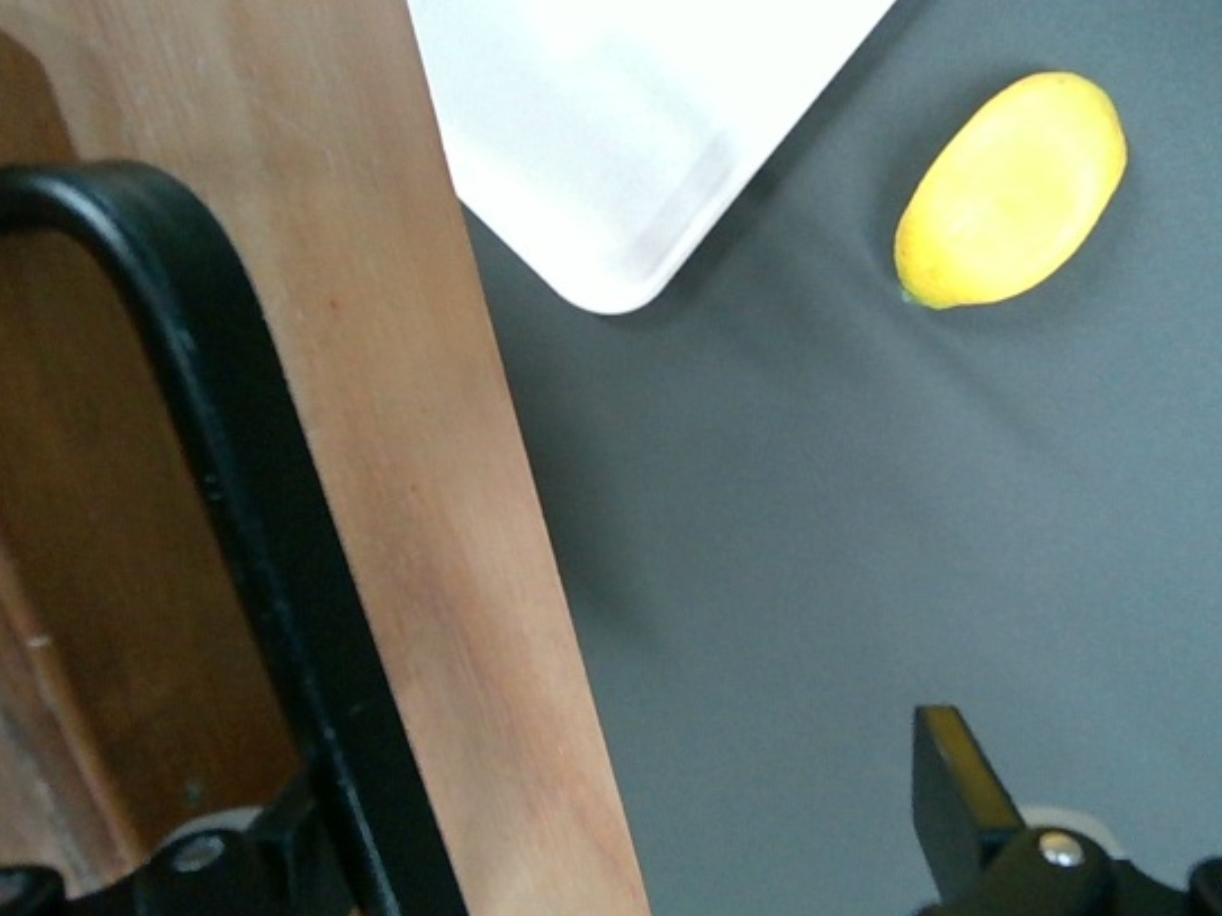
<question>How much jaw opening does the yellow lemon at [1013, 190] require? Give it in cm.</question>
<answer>About 5.4 cm, judging by the image.</answer>
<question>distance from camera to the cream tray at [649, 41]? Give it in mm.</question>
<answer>Roughly 329 mm.</answer>
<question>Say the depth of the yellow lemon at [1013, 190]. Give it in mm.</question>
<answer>About 272 mm.</answer>
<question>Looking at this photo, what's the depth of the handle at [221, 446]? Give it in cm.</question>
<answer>Its depth is about 9.4 cm.</answer>
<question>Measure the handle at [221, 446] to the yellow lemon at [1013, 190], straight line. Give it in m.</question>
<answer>Just about 0.245 m.</answer>
